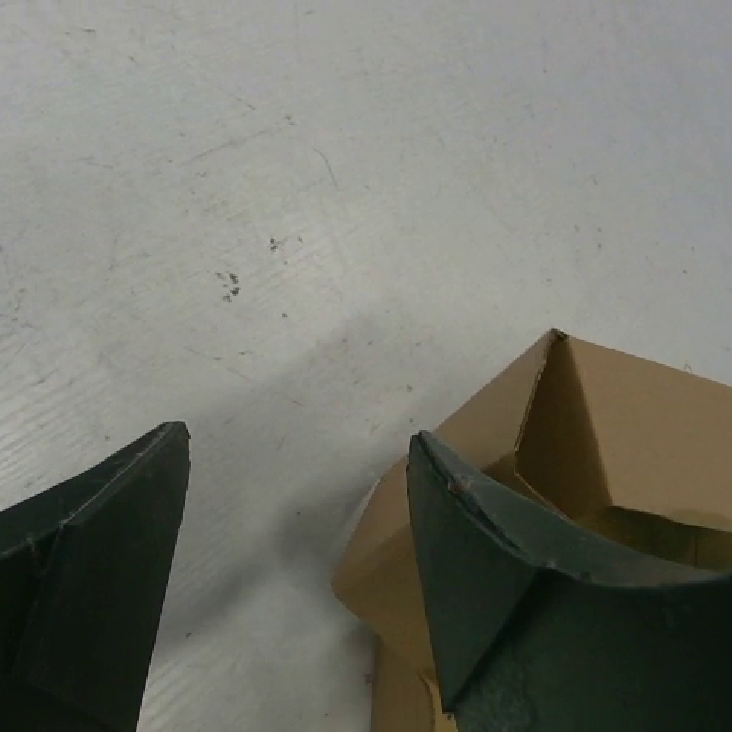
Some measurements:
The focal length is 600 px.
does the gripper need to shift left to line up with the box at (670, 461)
no
